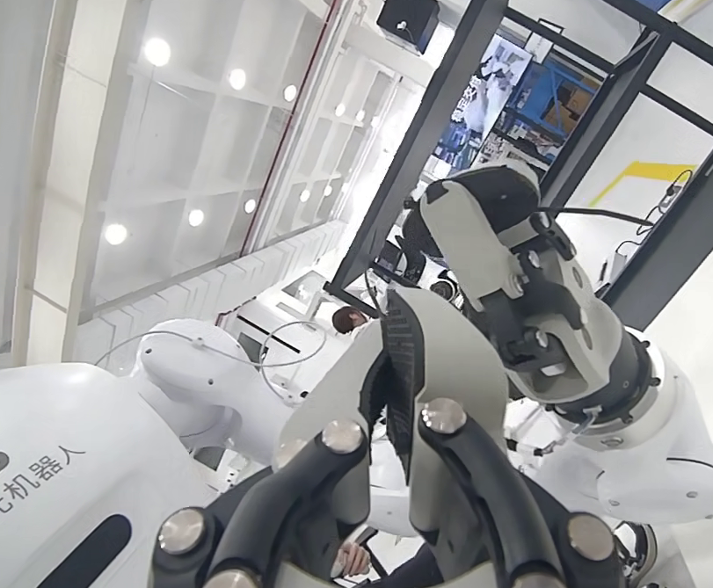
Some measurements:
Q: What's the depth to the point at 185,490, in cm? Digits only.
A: 32.0
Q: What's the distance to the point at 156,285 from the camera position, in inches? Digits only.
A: 162.5
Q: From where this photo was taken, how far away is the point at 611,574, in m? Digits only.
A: 0.060
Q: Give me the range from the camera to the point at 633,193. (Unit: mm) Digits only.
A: 2261
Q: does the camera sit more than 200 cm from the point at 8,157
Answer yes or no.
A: Yes
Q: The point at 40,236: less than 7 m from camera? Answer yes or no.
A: Yes
